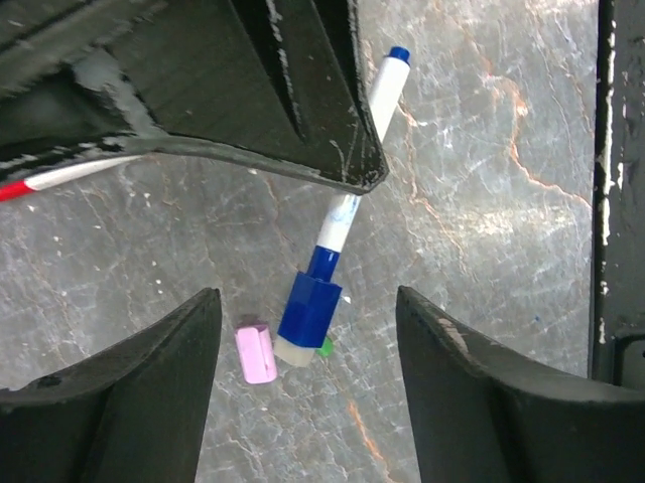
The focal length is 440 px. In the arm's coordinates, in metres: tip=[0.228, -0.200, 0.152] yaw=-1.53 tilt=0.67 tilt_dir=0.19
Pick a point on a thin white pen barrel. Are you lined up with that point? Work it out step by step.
Thin white pen barrel: pixel (387, 85)
Where the gripper would land if it went straight down: (307, 297)
Error right in the picture ≈ 0.025 m
Error up in the picture ≈ 0.069 m
Picture right, in the arm's axes = (cos(yaw), sin(yaw)) = (cos(-1.53), sin(-1.53)) = (0.041, -0.999)
Picture up, in the arm's axes = (-sin(yaw), cos(yaw)) = (0.999, 0.041)
Move = error right × picture right + error up × picture up = 0.025 × (0.041, -0.999) + 0.069 × (0.999, 0.041) = (0.070, -0.022) m
Goal = tip + move = (0.228, -0.200) + (0.070, -0.022) = (0.298, -0.222) m
Length of the move = √(0.070² + (-0.022)²) = 0.073 m
Lined up (within 0.02 m)? 0.073 ≥ 0.02, so no
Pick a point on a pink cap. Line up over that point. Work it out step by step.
Pink cap: pixel (254, 334)
Where the gripper would land if it went straight down: (307, 297)
Error right in the picture ≈ -0.053 m
Error up in the picture ≈ -0.072 m
Picture right, in the arm's axes = (cos(yaw), sin(yaw)) = (cos(-1.53), sin(-1.53)) = (0.041, -0.999)
Picture up, in the arm's axes = (-sin(yaw), cos(yaw)) = (0.999, 0.041)
Move = error right × picture right + error up × picture up = -0.053 × (0.041, -0.999) + (-0.072) × (0.999, 0.041) = (-0.074, 0.050) m
Goal = tip + move = (0.228, -0.200) + (-0.074, 0.050) = (0.154, -0.150) m
Length of the move = √((-0.074)² + 0.050²) = 0.089 m
Already lined up (within 0.02 m)? 0.089 ≥ 0.02, so no
